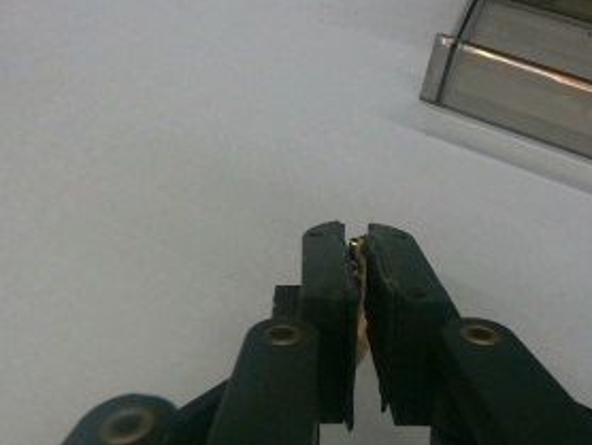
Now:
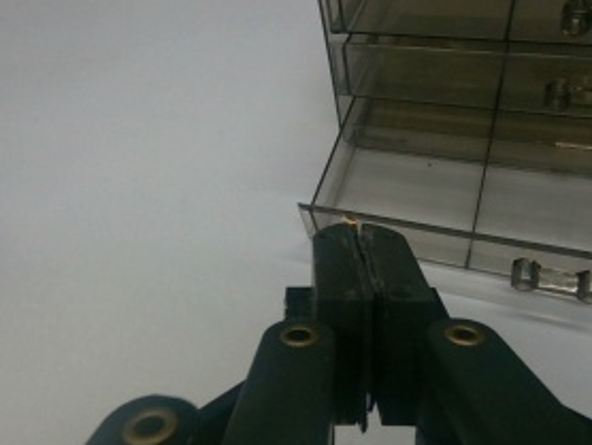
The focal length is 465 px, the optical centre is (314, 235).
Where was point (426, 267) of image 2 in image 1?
[578, 161]
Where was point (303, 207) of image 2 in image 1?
[445, 37]
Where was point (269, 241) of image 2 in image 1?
[363, 94]
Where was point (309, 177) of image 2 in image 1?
[420, 23]
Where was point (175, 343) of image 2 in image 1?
[224, 206]
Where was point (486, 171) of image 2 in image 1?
out of view
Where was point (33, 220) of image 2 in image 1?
[17, 11]
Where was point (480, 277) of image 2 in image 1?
out of view
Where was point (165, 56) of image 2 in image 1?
out of view
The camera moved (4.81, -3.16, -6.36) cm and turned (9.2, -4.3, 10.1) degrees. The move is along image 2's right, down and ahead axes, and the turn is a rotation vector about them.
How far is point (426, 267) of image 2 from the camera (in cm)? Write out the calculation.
Match in image 1: (578, 161)
Lens distortion: small
With the camera's turn undone = (578, 161) rotated by (-9.2, 4.3, -10.1) degrees = (609, 185)
Disparity in x = 609 - 426 = 183 px
Pixels from centre = 609 - 314 = 295 px
Depth = (focal length * move right - pixels from centre * move ahead) / disparity = (465 * 4.81 - 295 * (-6.36)) / 183 = (2236.65 - (-1876.2)) / 183 = 4112.85 / 183 = 22.5 cm
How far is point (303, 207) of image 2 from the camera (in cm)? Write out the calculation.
Match in image 1: (445, 37)
Lens distortion: small
With the camera's turn undone = (445, 37) rotated by (-9.2, 4.3, -10.1) degrees = (445, 95)
Disparity in x = 445 - 303 = 142 px
Pixels from centre = 445 - 314 = 131 px
Depth = (focal length * move right - pixels from centre * move ahead) / disparity = (465 * 4.81 - 131 * (-6.36)) / 142 = (2236.65 - (-833.16)) / 142 = 3069.81 / 142 = 21.6 cm
